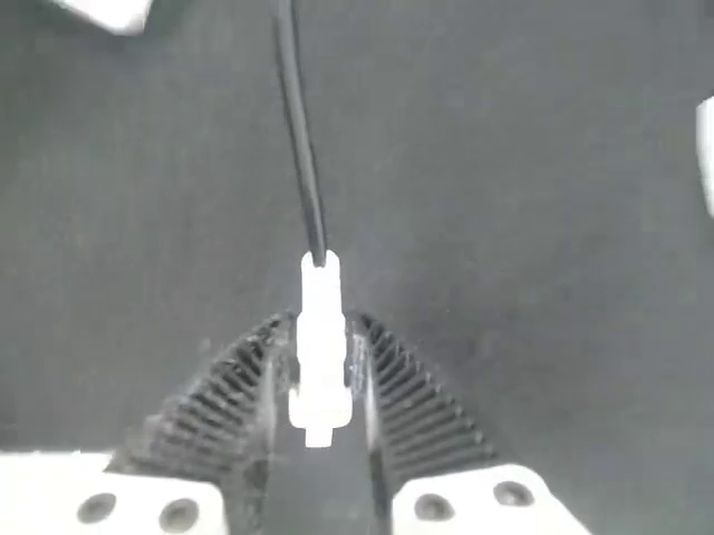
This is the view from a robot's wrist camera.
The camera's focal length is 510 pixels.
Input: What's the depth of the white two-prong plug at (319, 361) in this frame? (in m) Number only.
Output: 0.121
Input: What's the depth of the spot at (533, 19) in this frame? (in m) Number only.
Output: 0.182
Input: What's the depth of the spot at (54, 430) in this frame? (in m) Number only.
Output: 0.202
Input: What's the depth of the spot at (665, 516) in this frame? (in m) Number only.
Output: 0.255
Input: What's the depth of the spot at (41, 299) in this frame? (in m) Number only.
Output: 0.187
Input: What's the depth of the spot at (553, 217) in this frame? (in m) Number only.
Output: 0.204
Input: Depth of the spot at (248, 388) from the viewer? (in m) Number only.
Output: 0.101
